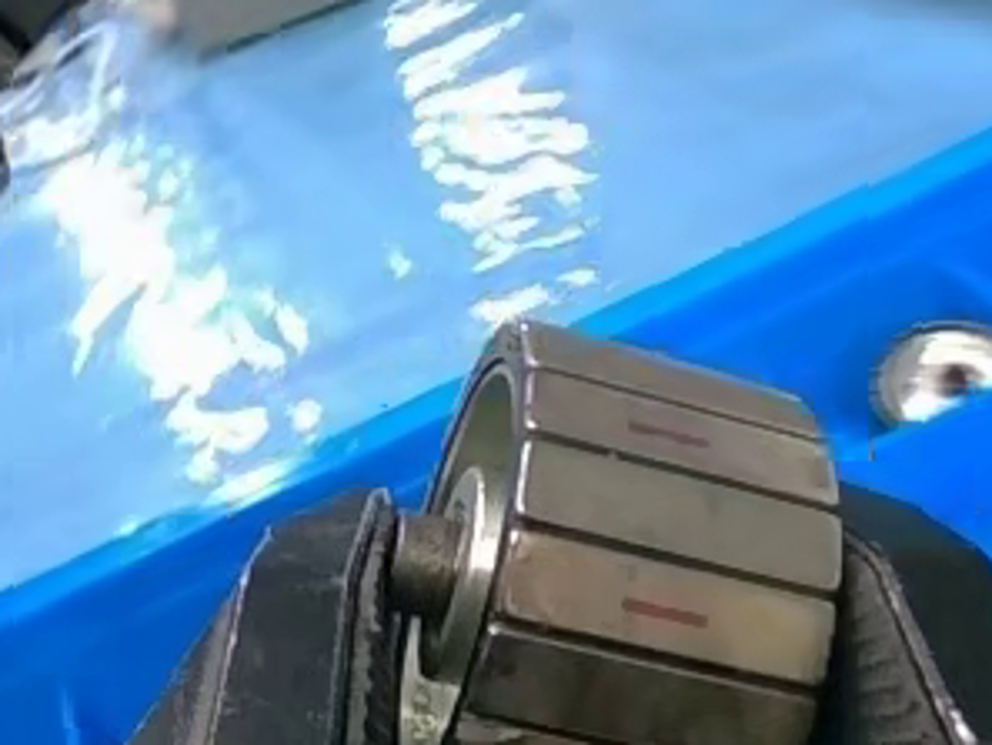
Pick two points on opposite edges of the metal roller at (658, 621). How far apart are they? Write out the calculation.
True span ≈ 2.7 cm
Edge pixels: (395, 555), (822, 662)
Span in pixels = √((822 - 395)² + (662 - 555)²) = 440 px
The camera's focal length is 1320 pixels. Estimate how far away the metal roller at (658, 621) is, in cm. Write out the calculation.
Depth = focal length × true span / span in pixels = 1320 × 2.7 / 440 = 8.1 cm
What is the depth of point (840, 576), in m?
0.081
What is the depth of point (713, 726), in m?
0.079
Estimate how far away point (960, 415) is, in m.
0.254
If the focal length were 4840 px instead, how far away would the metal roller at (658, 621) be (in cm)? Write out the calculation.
Depth = focal length × true span / span in pixels = 4840 × 2.7 / 440 = 29.7 cm
